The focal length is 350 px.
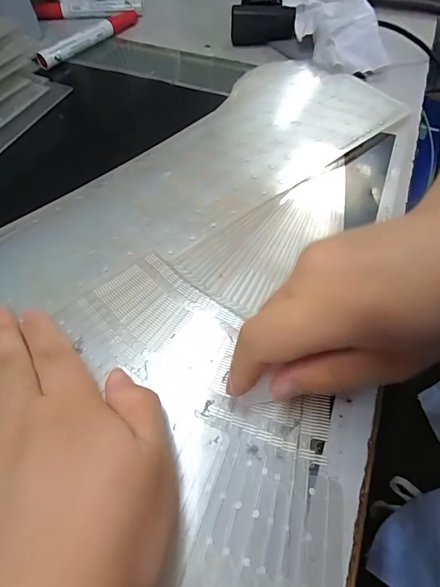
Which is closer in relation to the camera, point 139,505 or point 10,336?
point 139,505

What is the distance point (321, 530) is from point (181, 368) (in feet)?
0.334

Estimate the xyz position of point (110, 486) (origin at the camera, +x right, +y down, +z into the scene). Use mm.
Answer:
(-42, 73, 132)

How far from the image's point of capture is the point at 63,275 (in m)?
0.227

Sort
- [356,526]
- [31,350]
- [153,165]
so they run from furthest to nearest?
[153,165] > [31,350] > [356,526]

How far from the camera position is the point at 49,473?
135 millimetres

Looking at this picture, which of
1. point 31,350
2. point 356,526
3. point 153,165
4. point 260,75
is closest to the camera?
point 356,526

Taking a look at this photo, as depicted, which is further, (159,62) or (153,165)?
(159,62)

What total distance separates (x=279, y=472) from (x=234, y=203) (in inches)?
6.92

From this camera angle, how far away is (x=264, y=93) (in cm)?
32.9

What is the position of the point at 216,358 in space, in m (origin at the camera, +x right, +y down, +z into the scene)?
(-0.002, 0.037, 0.198)

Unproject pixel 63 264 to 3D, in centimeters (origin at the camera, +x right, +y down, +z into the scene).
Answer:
(-10.5, -1.9, 23.1)

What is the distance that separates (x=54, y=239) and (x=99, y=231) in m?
0.031

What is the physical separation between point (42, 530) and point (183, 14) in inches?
23.34

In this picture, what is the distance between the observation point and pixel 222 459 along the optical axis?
17.4 centimetres

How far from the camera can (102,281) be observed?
224 millimetres

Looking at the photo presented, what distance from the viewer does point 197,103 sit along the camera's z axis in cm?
36.6

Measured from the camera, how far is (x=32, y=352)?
184mm

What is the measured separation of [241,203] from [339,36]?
0.811 ft

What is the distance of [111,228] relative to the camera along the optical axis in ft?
0.811

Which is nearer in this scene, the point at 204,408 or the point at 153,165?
the point at 204,408

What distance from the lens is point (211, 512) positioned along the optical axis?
163mm

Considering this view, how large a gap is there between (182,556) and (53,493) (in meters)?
0.065
